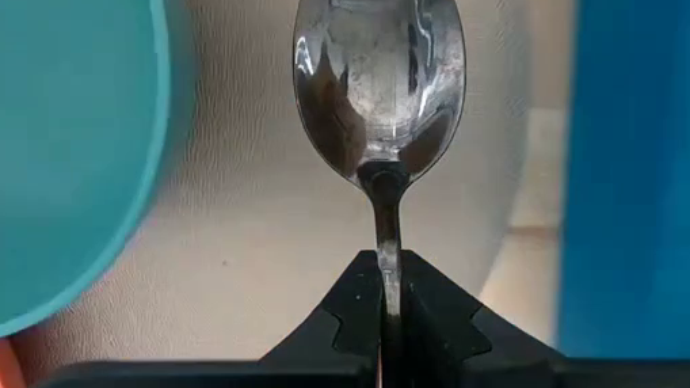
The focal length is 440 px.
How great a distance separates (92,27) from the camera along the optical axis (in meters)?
0.151

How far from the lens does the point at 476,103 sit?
163 millimetres

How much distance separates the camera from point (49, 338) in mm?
201

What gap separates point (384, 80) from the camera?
101 millimetres

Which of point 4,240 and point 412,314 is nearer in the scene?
point 412,314

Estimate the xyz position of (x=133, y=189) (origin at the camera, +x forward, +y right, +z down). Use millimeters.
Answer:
(155, -74, -2)

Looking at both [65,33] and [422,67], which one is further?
[65,33]

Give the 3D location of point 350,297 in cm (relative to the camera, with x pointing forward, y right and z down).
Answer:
(7.9, 0.1, 1.8)

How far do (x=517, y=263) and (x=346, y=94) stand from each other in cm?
11.3

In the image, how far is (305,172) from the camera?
173 mm

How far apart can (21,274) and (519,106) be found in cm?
17.8

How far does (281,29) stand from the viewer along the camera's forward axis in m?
0.161

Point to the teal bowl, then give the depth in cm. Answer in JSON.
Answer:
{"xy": [29, 134], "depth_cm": 16.3}

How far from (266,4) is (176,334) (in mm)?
142

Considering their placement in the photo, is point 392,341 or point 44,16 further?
point 44,16

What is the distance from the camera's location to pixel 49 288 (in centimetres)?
13.3

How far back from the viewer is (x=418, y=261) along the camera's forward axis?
0.098 meters

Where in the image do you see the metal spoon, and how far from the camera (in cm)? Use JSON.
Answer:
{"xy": [380, 67], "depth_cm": 10.1}

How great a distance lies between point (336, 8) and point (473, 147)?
0.087m
